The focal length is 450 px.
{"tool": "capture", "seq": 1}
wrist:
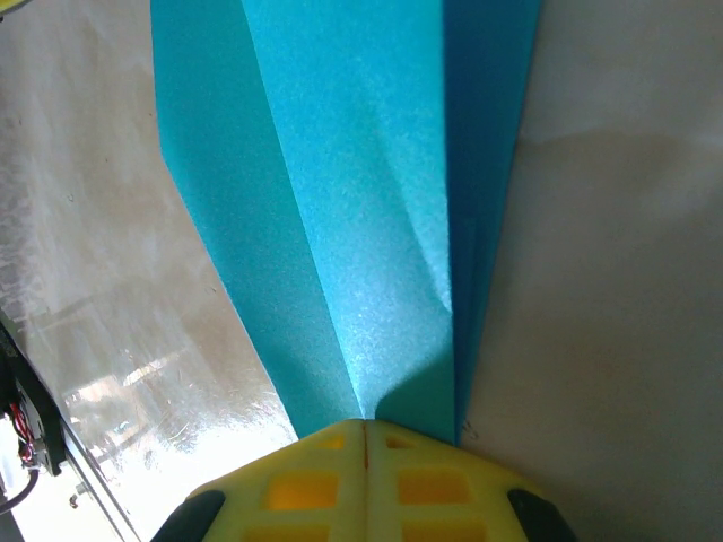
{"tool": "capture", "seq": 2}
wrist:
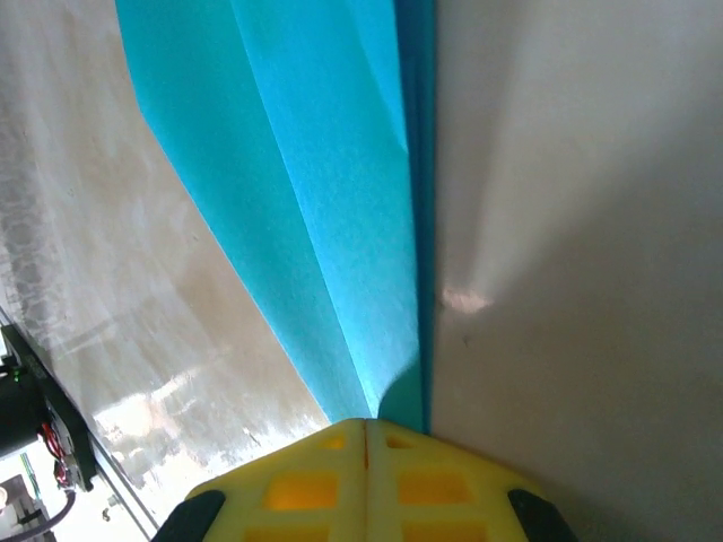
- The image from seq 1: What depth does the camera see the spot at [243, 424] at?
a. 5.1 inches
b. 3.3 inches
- a
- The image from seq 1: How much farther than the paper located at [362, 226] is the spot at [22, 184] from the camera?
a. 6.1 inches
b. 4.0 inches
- a
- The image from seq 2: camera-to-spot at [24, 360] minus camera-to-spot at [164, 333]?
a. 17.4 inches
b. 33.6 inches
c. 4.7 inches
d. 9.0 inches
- d
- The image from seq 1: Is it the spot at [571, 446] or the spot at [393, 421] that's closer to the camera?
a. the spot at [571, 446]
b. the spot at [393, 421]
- a
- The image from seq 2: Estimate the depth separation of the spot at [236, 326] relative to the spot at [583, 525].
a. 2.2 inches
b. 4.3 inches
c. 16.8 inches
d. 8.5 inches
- a
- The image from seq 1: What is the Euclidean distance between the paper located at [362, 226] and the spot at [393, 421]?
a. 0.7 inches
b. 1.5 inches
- b
